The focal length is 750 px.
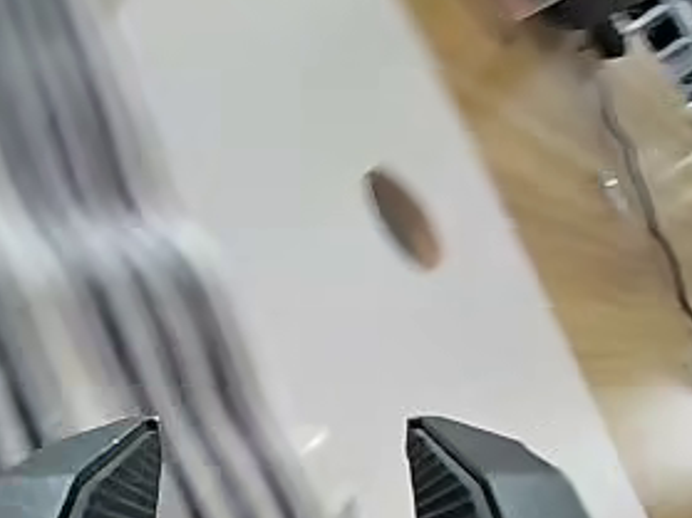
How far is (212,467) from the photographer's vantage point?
0.15 metres

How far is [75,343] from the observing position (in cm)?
14.3

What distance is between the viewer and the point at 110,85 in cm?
19.1

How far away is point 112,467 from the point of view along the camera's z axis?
0.08 m

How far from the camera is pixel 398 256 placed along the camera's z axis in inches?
11.05

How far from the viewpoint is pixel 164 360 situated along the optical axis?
0.15 m

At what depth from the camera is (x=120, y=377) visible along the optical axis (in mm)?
146

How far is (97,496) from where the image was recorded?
73 mm
